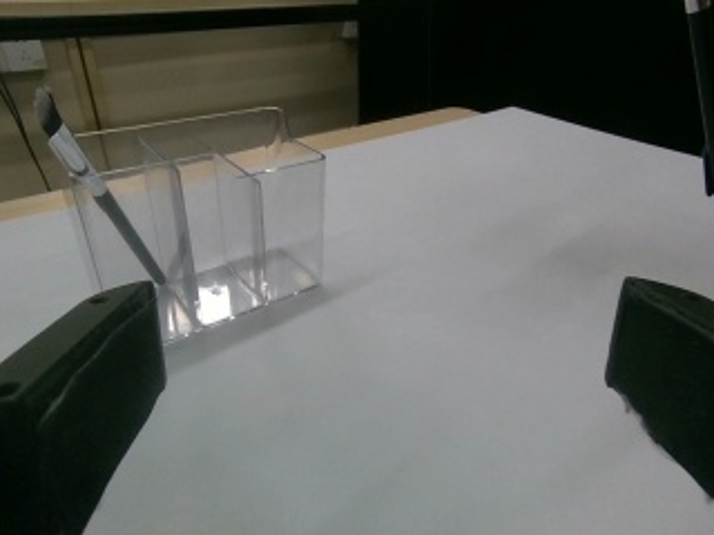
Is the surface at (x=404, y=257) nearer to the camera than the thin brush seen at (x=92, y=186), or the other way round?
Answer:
the thin brush seen at (x=92, y=186)
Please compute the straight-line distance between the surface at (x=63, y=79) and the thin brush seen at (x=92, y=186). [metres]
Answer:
1.322 m
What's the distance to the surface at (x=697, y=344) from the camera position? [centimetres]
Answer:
7.4 cm
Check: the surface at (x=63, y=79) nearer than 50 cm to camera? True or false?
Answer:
false
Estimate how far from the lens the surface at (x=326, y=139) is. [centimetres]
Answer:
62.0 cm
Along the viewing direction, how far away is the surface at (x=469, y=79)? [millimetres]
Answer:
1424 mm
